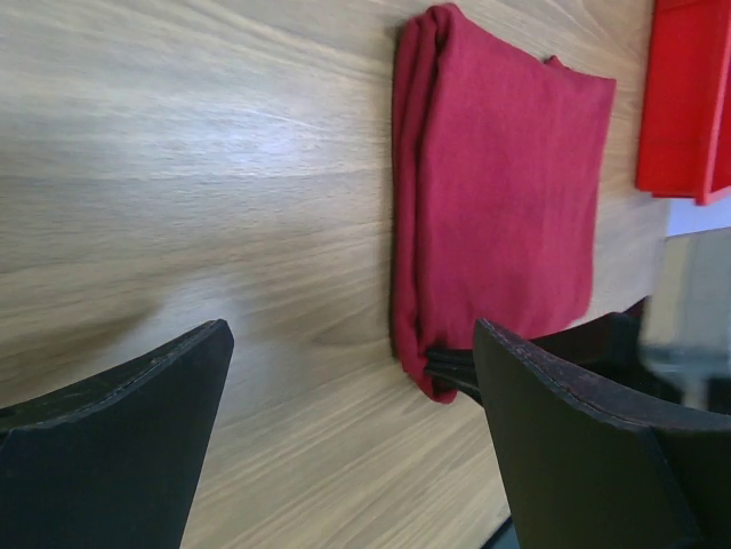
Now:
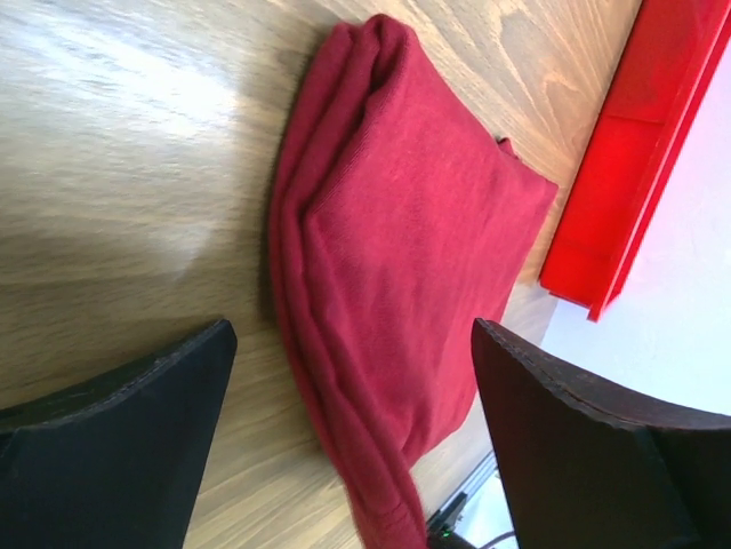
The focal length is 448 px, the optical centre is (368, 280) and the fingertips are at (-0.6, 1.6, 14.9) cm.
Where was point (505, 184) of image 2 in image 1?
[558, 91]
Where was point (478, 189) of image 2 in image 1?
[534, 99]
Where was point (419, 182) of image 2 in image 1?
[484, 104]
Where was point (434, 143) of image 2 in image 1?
[488, 74]
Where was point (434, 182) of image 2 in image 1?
[496, 102]
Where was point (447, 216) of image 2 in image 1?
[513, 125]
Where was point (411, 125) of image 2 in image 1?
[469, 66]
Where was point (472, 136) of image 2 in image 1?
[517, 62]
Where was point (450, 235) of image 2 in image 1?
[521, 138]
